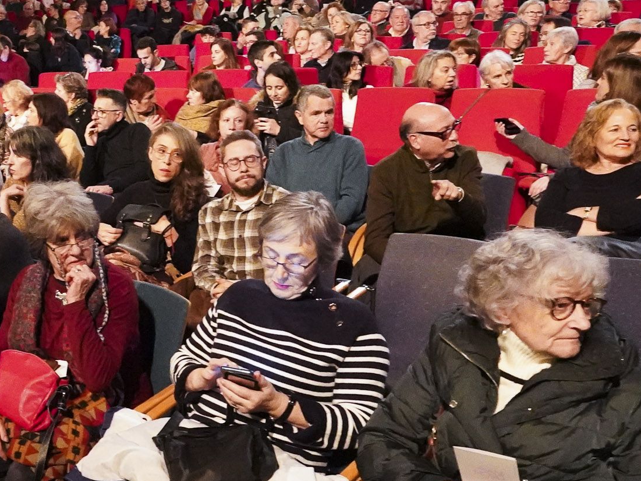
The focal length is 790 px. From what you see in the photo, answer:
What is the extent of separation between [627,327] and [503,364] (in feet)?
2.13

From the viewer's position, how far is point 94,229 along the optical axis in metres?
2.05

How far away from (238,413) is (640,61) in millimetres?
2367

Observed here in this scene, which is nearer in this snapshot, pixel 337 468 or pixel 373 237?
pixel 337 468

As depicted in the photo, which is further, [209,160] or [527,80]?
[527,80]

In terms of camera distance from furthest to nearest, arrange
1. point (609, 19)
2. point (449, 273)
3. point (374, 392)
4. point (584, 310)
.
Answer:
point (609, 19)
point (449, 273)
point (374, 392)
point (584, 310)

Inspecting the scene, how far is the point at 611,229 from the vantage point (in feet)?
9.14

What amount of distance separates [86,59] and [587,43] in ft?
17.8

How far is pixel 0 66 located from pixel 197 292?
5.22 meters

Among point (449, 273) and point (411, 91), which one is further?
point (411, 91)

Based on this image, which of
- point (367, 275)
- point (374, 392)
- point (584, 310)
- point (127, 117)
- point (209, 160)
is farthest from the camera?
point (127, 117)

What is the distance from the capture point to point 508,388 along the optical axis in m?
1.60

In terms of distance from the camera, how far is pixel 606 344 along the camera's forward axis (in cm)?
155

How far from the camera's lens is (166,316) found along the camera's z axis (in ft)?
7.42

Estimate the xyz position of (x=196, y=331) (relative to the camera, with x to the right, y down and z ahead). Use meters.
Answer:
(-0.32, 0.23, 2.02)

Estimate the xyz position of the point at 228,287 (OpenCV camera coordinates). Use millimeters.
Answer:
(-267, 135, 2259)

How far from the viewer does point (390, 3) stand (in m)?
8.23

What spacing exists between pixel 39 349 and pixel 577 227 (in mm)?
1804

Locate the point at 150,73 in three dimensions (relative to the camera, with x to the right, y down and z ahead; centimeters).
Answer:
(-157, -153, 723)

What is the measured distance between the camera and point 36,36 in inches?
355

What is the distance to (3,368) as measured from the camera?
192cm

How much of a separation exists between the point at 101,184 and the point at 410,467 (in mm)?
2646

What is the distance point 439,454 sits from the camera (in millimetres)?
1608
